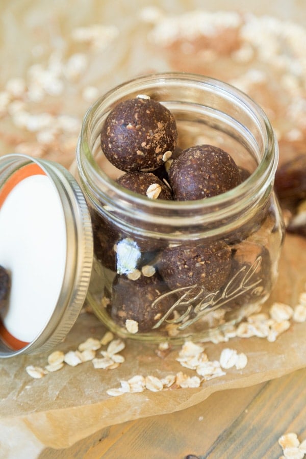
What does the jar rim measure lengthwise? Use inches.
3.2 inches
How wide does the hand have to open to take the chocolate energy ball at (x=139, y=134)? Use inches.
1.3 inches
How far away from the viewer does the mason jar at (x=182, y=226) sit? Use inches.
11.6 inches
